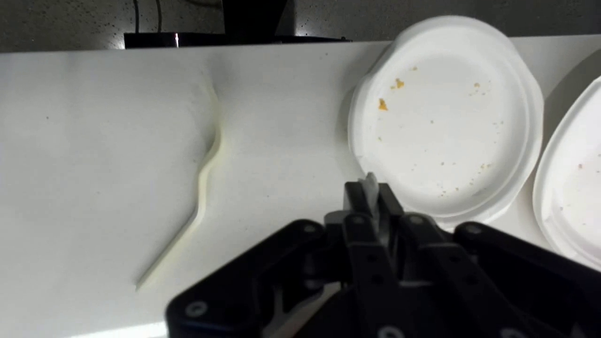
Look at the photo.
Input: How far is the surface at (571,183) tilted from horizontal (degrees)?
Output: 1 degree
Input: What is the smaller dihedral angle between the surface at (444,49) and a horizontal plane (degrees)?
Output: 31 degrees
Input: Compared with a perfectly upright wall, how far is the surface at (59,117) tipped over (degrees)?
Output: 90 degrees
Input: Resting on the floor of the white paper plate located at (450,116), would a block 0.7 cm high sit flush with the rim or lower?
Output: yes
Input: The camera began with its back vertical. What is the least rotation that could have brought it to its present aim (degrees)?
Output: 78 degrees
